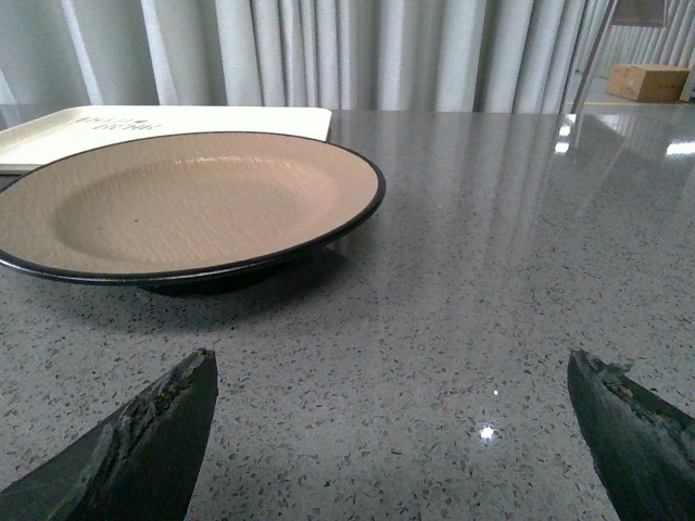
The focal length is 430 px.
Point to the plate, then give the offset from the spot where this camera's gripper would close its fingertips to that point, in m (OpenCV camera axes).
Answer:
(164, 119), offset (-0.269, -0.230, 0.511)

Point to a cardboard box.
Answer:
[649, 80]

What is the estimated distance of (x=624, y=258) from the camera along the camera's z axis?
0.949 feet

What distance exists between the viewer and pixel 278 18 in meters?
0.641

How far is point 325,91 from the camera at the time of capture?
685mm

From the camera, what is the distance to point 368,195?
0.828ft

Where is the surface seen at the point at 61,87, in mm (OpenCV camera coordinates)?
(-496, -309, 740)

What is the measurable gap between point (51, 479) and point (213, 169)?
303 millimetres

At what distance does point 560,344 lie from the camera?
0.213m

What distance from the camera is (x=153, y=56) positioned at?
67.2 cm

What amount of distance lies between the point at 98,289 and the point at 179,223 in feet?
0.203

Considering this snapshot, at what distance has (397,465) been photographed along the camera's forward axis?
0.154 metres

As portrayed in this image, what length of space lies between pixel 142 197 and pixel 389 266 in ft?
0.587

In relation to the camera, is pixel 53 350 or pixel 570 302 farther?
pixel 570 302

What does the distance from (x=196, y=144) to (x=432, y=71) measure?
0.492 m

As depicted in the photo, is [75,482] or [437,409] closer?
[75,482]

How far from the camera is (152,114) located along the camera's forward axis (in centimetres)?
63.6

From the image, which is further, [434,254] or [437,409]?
[434,254]

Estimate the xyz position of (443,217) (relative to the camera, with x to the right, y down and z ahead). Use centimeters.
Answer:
(7.7, -3.9, 34.7)
